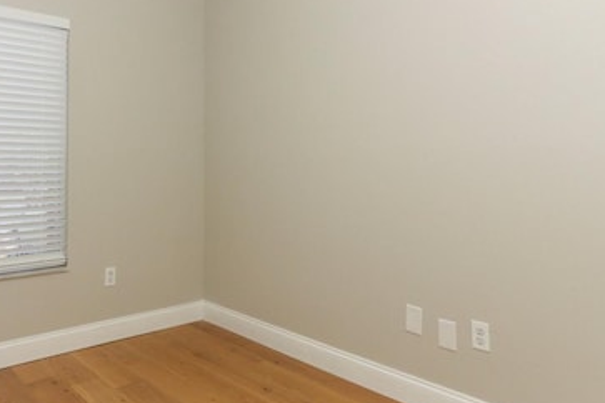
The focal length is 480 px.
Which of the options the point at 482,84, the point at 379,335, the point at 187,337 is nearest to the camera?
the point at 482,84

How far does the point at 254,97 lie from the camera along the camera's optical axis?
3176mm

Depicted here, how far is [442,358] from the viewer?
7.93ft

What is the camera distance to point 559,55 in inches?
79.0

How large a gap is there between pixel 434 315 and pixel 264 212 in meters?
1.22

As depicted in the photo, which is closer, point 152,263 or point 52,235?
point 52,235

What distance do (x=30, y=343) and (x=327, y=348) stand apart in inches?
68.0

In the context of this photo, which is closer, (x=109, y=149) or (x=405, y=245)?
(x=405, y=245)

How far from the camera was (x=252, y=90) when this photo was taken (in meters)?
3.18

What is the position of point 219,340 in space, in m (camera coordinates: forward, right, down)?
(3.22, -0.57, 0.91)

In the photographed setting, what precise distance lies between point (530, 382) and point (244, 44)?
96.3 inches

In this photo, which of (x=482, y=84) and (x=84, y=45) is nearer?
(x=482, y=84)

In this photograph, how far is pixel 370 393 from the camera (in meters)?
2.62

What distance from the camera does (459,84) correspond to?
228 cm

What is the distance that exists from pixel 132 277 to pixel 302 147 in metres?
1.45

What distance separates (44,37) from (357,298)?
7.82 ft

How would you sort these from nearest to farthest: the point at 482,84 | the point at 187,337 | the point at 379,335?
the point at 482,84, the point at 379,335, the point at 187,337

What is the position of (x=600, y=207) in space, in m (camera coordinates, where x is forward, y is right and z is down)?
(1.98, 1.06, 0.01)

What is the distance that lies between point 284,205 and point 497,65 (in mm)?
1435

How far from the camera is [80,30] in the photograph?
2774 mm

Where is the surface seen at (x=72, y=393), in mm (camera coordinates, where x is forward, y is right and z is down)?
(2352, -1168, 971)

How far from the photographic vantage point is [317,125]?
112 inches

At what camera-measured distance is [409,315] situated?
8.28 ft
